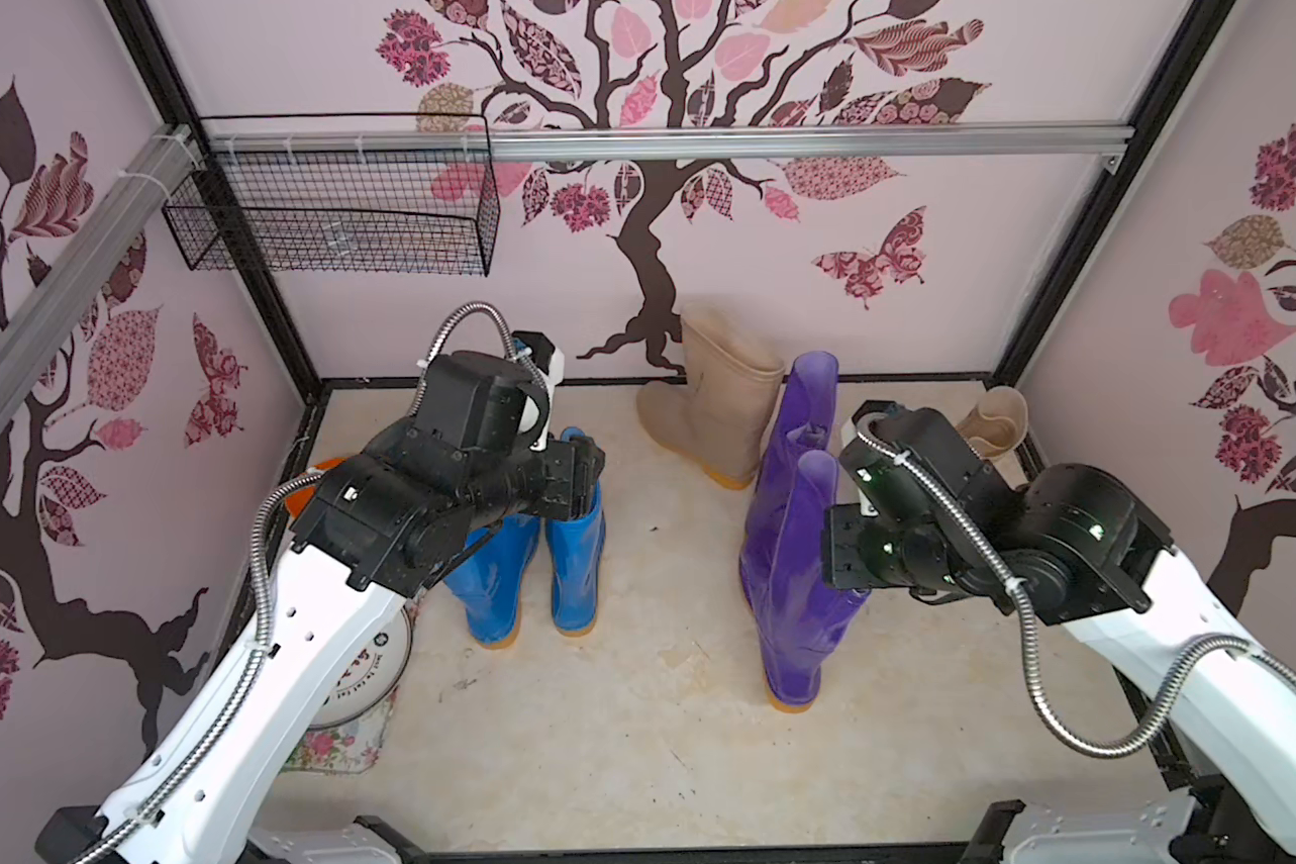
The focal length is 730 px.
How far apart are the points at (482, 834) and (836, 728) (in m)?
0.424
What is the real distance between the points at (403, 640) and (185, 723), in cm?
52.5
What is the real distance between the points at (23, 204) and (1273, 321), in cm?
124.3
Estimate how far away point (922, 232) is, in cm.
108.8
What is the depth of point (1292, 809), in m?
0.395
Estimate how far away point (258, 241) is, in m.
1.058
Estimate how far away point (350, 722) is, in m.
0.853
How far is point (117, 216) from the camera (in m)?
0.765
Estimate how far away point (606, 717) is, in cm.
88.2
